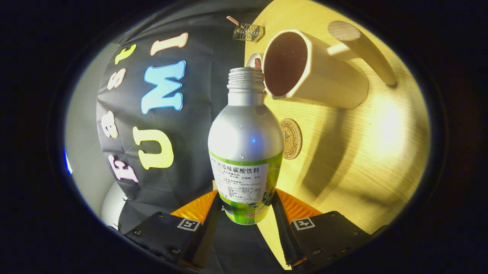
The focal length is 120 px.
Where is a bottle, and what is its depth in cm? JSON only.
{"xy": [246, 144], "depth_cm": 7.6}
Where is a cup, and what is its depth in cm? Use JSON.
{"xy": [312, 70], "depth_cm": 5.7}
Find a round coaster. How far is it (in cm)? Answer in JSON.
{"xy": [292, 139], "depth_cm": 22.9}
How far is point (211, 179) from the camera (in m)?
0.75
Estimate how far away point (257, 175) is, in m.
0.09
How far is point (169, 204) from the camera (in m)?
0.75
